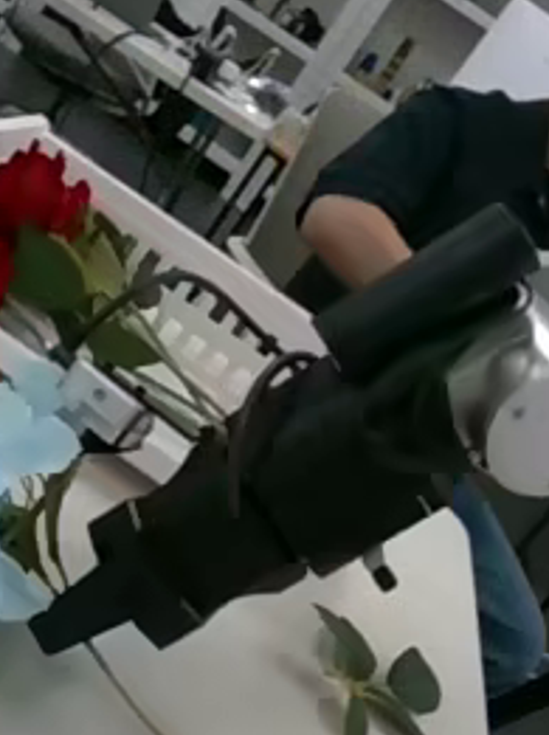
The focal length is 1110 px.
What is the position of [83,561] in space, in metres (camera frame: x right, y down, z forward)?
(-0.114, 0.115, 0.646)

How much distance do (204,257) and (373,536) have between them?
0.52 meters

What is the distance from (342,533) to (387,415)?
0.188ft

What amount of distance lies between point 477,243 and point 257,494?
137 mm

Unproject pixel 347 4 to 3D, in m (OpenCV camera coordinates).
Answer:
(0.360, -1.848, 5.724)

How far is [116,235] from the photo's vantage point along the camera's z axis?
3.141ft

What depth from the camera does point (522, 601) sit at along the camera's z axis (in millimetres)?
1789

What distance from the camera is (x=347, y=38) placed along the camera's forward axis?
574.2cm

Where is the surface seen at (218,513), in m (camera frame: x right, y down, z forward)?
(-0.025, 0.063, 0.472)

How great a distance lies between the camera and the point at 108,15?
3.09 meters

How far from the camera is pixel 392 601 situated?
883 millimetres

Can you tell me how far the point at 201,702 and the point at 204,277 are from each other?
45.7cm

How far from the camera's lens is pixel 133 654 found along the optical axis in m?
0.60

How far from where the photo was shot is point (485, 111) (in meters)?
1.58

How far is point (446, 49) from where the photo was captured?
5828 millimetres

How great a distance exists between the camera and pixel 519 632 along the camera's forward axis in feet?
5.78
